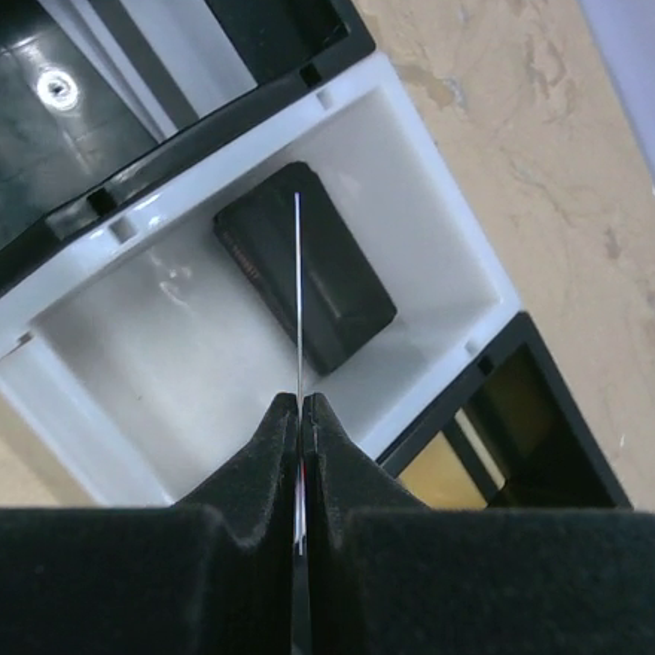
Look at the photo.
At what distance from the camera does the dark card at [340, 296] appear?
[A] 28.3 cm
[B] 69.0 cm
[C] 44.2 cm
[A] 28.3 cm
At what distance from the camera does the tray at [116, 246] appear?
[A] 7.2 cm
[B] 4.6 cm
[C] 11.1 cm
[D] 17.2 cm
[D] 17.2 cm
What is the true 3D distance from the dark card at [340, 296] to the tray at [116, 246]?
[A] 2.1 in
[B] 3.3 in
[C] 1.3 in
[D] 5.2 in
[D] 5.2 in
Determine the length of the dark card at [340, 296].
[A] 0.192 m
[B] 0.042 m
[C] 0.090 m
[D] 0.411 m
[C] 0.090 m
